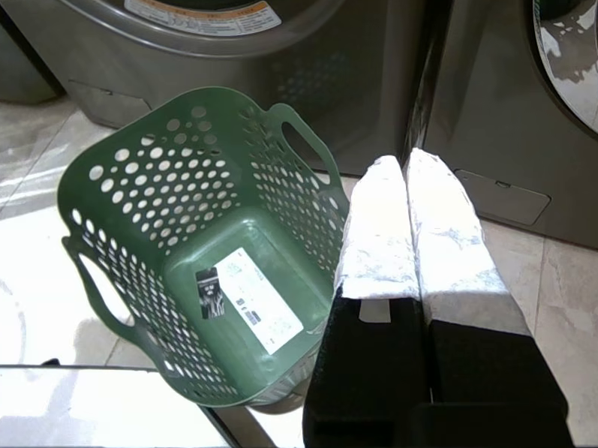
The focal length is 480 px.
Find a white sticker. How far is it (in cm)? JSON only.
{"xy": [263, 310], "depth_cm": 84.1}
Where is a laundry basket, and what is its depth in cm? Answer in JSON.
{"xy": [193, 197], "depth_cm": 82.2}
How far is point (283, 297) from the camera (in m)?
0.853
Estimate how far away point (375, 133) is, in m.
0.841
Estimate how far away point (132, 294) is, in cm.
58.9
